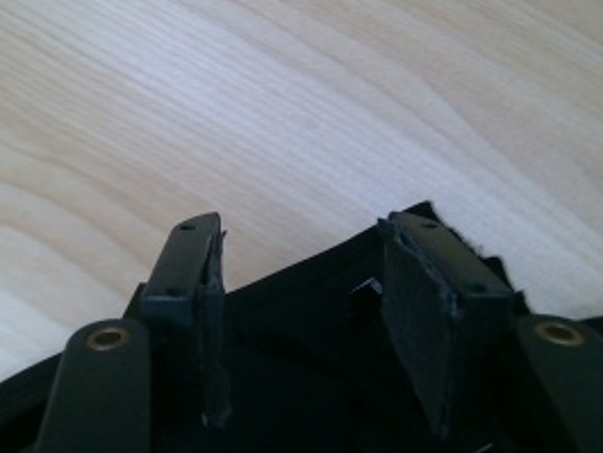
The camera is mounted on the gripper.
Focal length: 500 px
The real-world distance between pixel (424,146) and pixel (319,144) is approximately 4 centimeters.
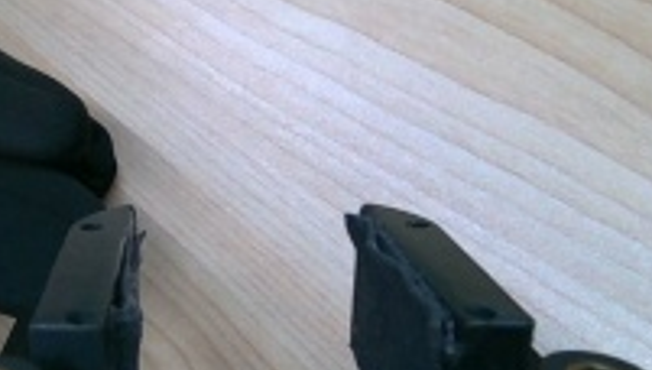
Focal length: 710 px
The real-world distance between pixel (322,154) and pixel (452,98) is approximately 3 centimeters.
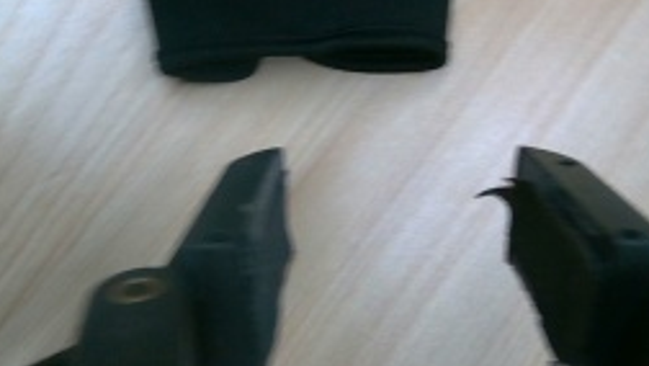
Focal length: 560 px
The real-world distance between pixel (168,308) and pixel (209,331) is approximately 1 centimeter.
